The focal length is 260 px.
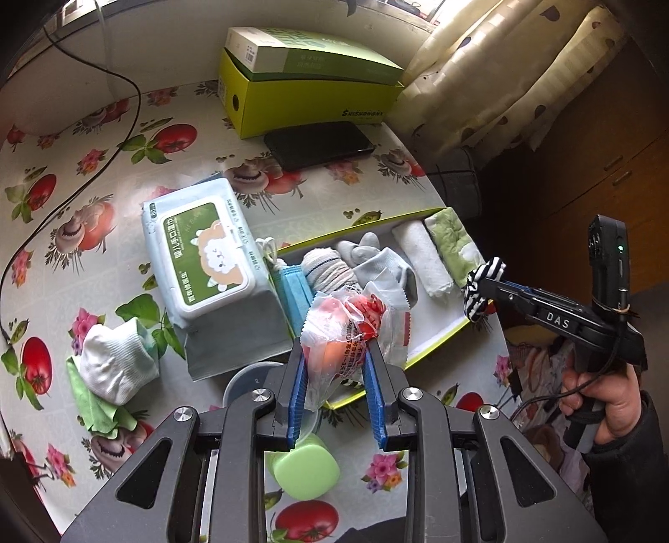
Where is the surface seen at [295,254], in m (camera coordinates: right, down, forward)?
(-0.036, -0.025, 0.245)

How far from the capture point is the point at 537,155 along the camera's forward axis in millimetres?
609

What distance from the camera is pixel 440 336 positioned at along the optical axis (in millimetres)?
291

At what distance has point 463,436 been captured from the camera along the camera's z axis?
2.46 inches

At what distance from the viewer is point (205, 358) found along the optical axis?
184 millimetres

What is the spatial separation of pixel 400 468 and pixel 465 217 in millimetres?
736

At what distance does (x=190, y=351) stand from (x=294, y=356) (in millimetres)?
121

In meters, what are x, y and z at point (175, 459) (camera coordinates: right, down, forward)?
(-0.041, 0.047, 0.046)

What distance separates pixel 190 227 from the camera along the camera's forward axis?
7.13 inches

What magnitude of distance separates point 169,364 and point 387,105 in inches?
19.73

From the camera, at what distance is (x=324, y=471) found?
15.9 cm

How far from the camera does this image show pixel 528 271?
810mm

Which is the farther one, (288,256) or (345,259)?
(345,259)

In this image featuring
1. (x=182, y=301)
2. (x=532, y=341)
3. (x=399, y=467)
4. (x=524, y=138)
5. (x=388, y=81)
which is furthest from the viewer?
(x=532, y=341)

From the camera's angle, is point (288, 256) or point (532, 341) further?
point (532, 341)

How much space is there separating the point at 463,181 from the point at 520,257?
430 millimetres

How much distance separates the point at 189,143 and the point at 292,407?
1.177 ft

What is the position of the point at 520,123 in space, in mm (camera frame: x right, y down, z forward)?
(599, -502, 540)

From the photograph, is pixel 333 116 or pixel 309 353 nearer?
pixel 309 353

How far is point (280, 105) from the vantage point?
283mm

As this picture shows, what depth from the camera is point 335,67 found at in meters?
0.253

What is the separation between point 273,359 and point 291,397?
0.457 ft

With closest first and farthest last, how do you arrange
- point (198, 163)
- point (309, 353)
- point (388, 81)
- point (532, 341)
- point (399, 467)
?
point (309, 353) < point (399, 467) < point (198, 163) < point (388, 81) < point (532, 341)
